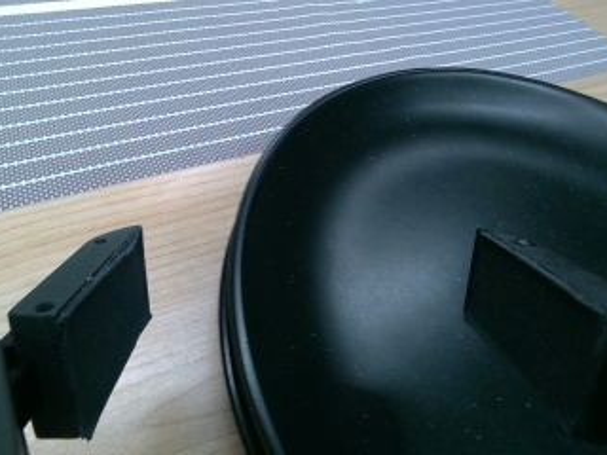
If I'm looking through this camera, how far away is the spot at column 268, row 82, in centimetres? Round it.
24
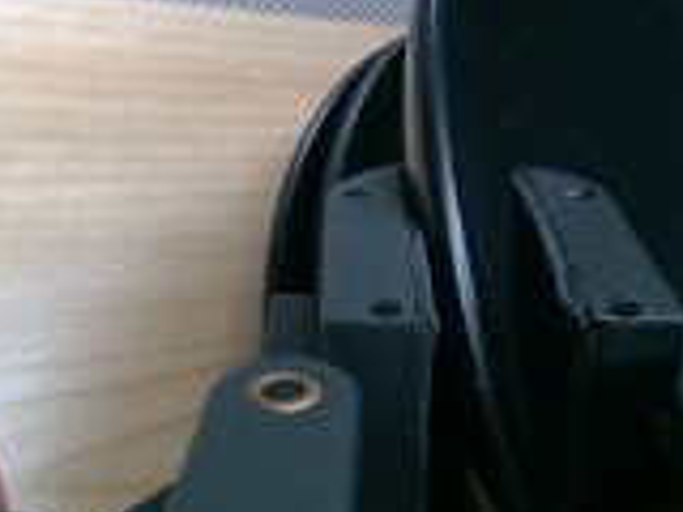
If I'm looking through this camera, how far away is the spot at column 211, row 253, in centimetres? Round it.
18
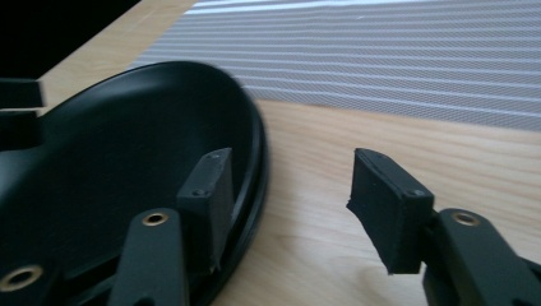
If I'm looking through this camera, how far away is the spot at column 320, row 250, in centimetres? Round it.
15
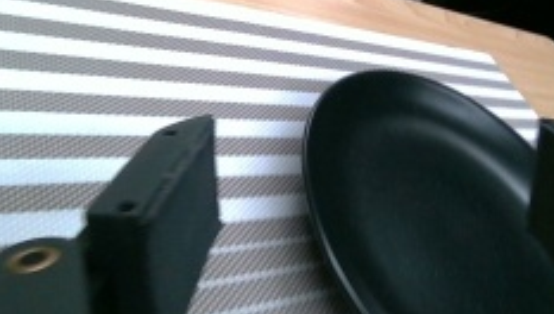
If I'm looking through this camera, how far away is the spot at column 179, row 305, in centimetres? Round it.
8
